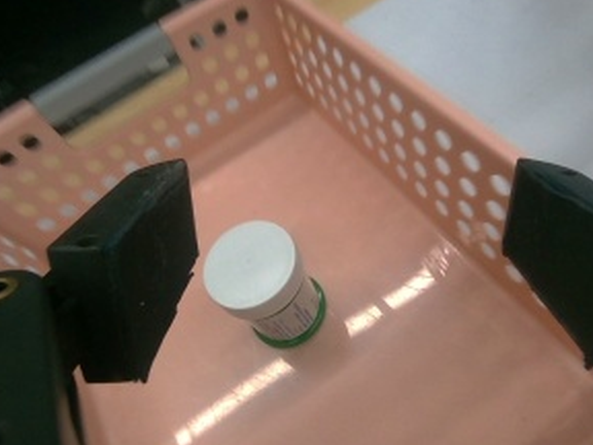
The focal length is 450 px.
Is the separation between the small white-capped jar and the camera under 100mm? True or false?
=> false
